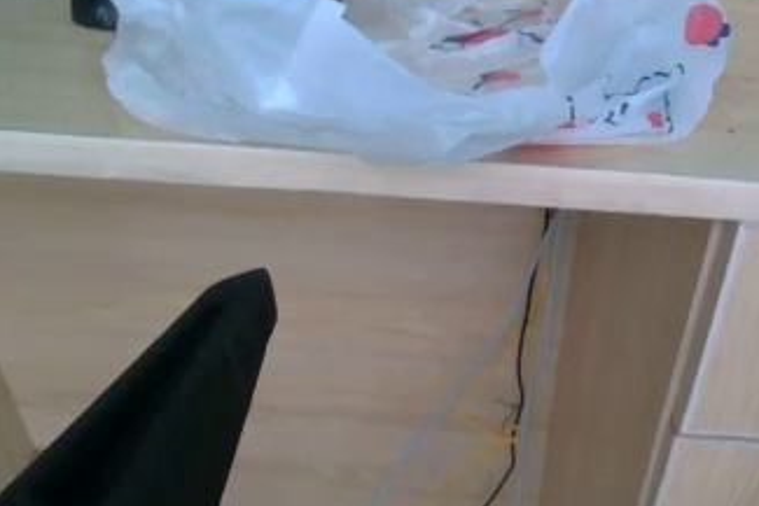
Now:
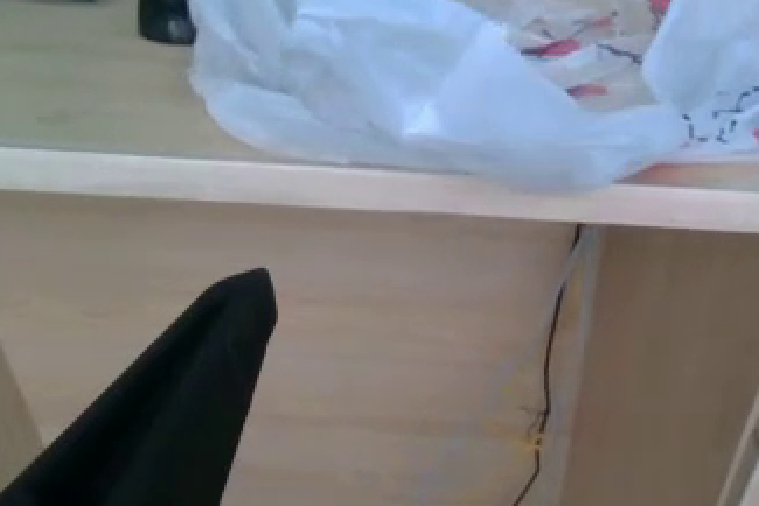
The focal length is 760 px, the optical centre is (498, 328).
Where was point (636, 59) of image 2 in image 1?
[542, 44]
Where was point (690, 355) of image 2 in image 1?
[627, 344]
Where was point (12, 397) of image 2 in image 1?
out of view
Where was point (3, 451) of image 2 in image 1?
out of view
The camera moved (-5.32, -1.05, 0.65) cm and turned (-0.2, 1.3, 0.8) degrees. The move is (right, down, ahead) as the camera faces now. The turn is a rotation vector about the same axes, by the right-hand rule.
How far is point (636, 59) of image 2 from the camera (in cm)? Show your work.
In image 1: (542, 44)
Lens distortion: small
With the camera's turn undone = (542, 44) rotated by (0.2, -1.3, -0.8) degrees = (521, 41)
Parallax in x = 521 - 636 = -115 px
Pixels from centre = 521 - 498 = 23 px
Depth = (focal length × move right - pixels from centre × move ahead) / parallax = (760 × (-5.32) - 23 × 0.65) / (-115) = (-4043.2 - 14.95) / (-115) = -4058.15 / (-115) = 35.3 cm
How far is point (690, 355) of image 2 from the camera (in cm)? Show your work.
In image 1: (627, 344)
Lens distortion: small
With the camera's turn undone = (627, 344) rotated by (0.2, -1.3, -0.8) degrees = (610, 340)
Parallax in x = 610 - 690 = -80 px
Pixels from centre = 610 - 498 = 112 px
Depth = (focal length × move right - pixels from centre × move ahead) / parallax = (760 × (-5.32) - 112 × 0.65) / (-80) = (-4043.2 - 72.8) / (-80) = -4116 / (-80) = 51.5 cm
